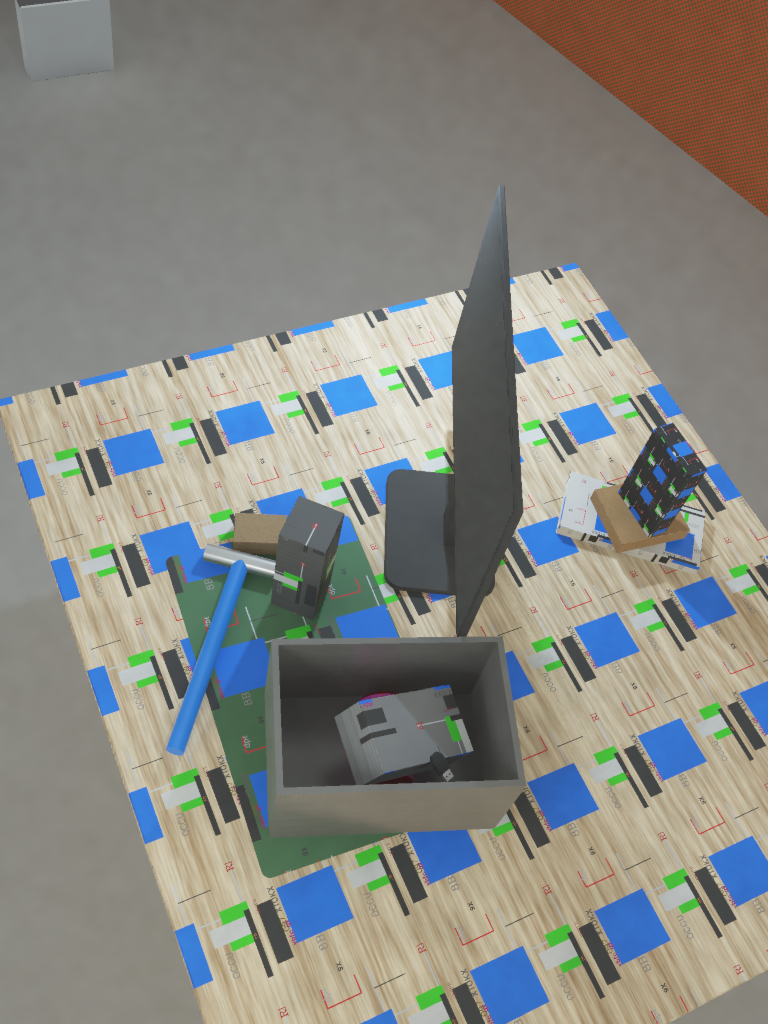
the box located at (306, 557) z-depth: 1.44m
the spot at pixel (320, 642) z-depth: 1.37m
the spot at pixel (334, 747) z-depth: 1.47m
